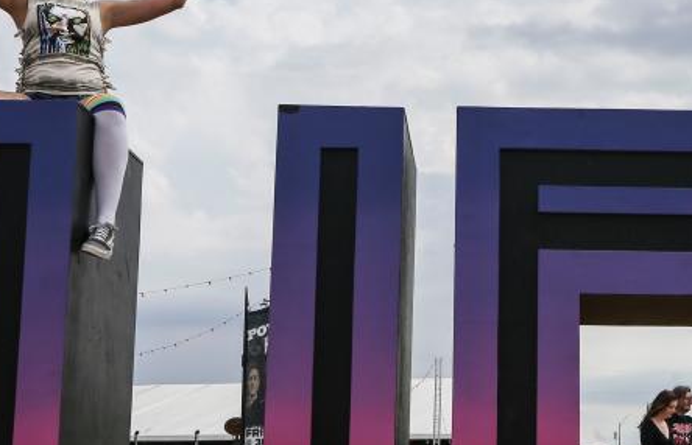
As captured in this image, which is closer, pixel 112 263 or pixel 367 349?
pixel 367 349

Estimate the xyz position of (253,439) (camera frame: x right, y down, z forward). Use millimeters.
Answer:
(-1726, 4070, 19868)

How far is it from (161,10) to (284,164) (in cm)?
108

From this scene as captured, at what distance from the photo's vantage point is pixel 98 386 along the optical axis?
472 centimetres

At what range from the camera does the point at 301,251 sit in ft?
14.0

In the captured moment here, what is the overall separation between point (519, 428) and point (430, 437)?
83.7 feet

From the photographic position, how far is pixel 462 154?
432cm

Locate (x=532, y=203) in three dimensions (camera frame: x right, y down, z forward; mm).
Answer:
(757, -82, 4263)

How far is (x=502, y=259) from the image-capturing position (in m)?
4.22

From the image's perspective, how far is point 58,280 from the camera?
432 cm

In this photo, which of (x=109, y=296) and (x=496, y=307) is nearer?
(x=496, y=307)

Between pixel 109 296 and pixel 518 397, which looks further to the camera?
pixel 109 296

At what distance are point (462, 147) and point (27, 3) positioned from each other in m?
1.99

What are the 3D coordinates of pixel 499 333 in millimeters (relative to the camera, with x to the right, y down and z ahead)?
(609, 442, 4151)

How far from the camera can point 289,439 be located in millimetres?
4120

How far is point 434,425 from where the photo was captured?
27.4 metres

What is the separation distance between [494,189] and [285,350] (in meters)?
1.06

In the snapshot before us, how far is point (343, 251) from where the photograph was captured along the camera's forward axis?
4.30 meters

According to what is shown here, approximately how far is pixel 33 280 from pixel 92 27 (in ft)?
3.90

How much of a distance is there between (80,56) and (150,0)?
430mm

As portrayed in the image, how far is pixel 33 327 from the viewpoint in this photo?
14.0 feet
